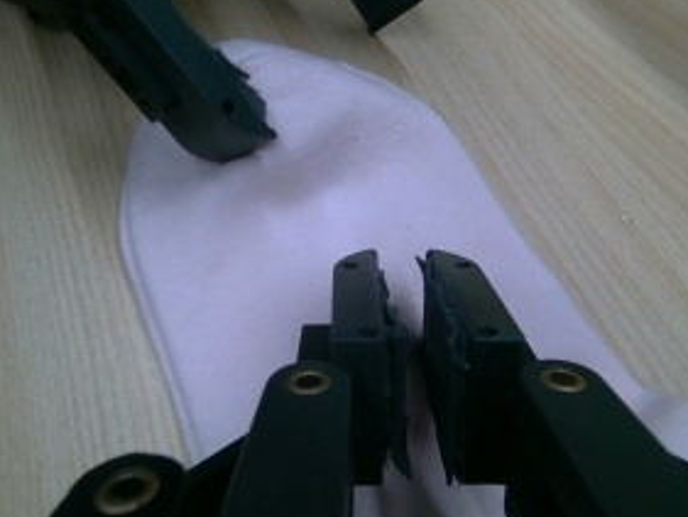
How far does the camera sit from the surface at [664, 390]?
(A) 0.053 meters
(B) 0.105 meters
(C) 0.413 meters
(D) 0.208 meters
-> (B) 0.105 meters
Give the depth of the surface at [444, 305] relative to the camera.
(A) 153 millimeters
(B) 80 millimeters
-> (B) 80 millimeters
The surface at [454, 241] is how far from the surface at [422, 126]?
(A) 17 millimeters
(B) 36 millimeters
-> (B) 36 millimeters
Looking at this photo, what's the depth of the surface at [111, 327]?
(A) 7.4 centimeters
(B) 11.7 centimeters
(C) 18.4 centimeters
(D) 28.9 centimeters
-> (B) 11.7 centimeters
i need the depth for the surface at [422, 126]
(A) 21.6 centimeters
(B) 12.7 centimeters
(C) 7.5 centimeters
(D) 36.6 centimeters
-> (B) 12.7 centimeters
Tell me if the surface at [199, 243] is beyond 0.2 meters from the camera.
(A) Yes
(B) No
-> (B) No
